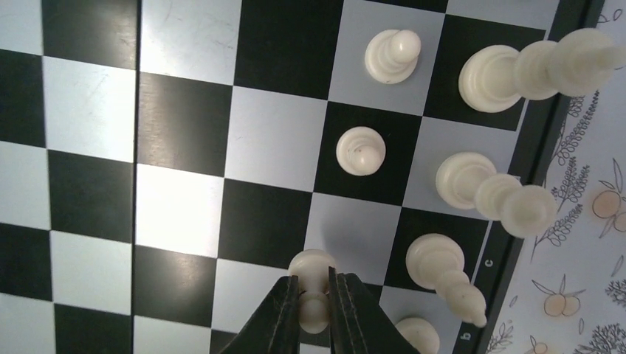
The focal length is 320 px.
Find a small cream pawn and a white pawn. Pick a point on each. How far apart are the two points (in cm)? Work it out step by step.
Small cream pawn: pixel (309, 265), depth: about 9.7 cm
White pawn: pixel (394, 48), depth: about 8.0 cm
Offset across the image: about 6.3 cm
Depth offset = 9.7 - 8.0 = 1.7 cm
Distance = sqrt(offset across the image^2 + depth offset^2) = sqrt(6.3^2 + 1.7^2) = 6.5 cm
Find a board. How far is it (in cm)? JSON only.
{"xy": [181, 103], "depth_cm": 10.7}
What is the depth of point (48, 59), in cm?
10.5
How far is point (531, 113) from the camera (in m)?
0.103
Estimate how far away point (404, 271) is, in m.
0.117
